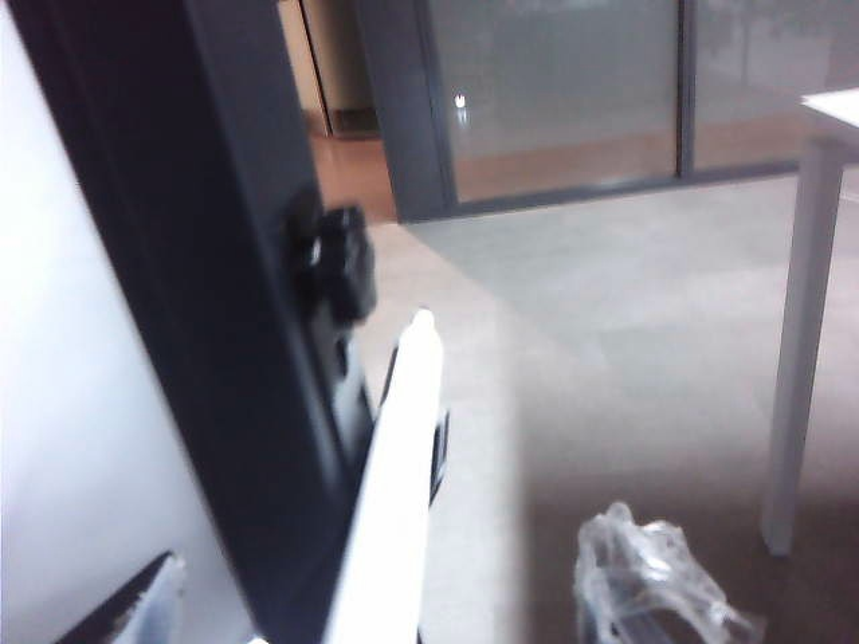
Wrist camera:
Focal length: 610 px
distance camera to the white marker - 12.4 centimeters
